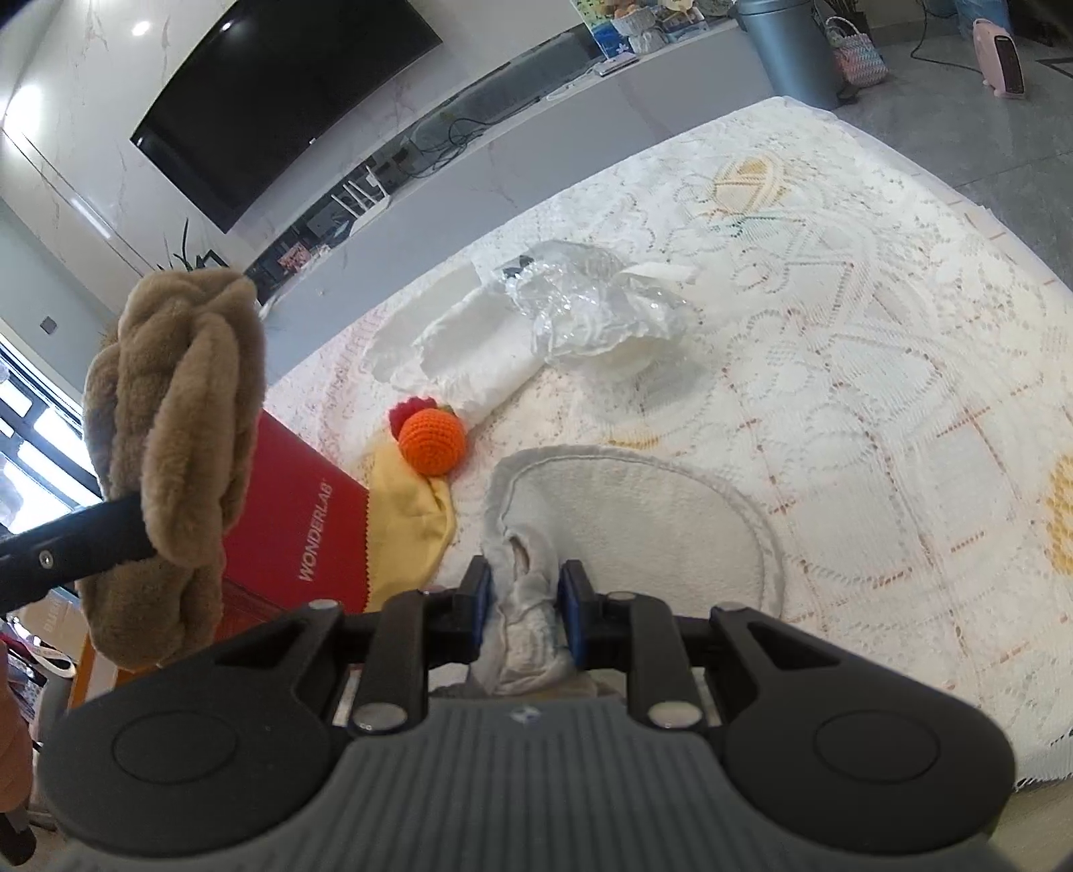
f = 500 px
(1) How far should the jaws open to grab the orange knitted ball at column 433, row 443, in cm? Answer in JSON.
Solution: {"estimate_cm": 4}
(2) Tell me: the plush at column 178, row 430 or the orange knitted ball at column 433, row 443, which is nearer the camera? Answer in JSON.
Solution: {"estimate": "plush"}
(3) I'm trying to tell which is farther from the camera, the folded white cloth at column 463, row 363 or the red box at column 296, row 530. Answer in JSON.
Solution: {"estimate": "folded white cloth"}
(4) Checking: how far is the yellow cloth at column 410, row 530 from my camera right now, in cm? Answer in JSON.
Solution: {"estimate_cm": 30}
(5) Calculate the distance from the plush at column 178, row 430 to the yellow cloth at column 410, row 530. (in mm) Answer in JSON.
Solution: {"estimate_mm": 206}
